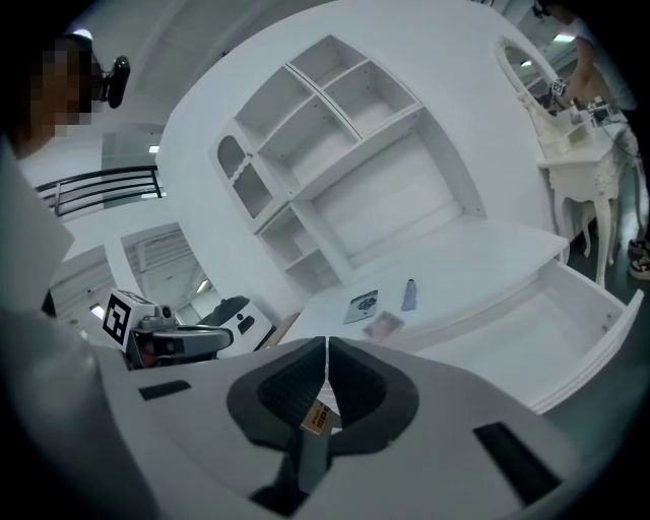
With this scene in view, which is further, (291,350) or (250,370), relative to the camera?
(291,350)

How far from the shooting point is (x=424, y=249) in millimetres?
599

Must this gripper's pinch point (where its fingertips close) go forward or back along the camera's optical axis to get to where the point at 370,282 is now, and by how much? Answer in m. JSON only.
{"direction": "forward", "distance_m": 0.541}

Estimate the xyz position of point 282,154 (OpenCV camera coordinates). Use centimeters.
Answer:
(-25.6, -63.3, 78.9)

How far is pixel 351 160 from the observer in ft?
2.08

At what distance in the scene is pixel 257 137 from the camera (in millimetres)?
705

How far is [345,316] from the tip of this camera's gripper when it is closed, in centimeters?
44.4

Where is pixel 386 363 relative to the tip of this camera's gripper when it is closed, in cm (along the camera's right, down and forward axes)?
(3.6, -0.4, -4.3)

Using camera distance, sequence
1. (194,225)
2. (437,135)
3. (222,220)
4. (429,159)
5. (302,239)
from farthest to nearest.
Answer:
(194,225), (222,220), (302,239), (429,159), (437,135)

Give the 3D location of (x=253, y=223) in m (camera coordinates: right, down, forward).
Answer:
(-0.394, -0.203, 0.777)

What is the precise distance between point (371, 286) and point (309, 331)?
307mm

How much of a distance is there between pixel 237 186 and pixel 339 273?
28.94 inches

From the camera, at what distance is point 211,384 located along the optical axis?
1.58 inches

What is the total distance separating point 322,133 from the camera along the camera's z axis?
72.8 cm

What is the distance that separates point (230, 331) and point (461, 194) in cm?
94.4

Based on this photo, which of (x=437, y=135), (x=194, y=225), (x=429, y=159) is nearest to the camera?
(x=437, y=135)

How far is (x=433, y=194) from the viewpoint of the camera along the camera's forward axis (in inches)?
26.34

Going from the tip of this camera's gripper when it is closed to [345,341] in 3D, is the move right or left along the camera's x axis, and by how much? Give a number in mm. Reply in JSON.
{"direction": "right", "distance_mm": 21}

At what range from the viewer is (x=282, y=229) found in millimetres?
988

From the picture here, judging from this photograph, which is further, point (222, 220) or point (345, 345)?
point (222, 220)

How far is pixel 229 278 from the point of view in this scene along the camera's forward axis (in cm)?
145.9

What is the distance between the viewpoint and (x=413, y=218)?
746mm

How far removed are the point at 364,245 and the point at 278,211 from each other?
1.676 ft

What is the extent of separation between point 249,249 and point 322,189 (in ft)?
2.61

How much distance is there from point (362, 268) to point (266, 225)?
573mm

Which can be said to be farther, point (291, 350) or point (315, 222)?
point (315, 222)

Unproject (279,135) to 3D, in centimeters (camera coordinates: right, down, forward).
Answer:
(-22.9, -62.4, 62.0)
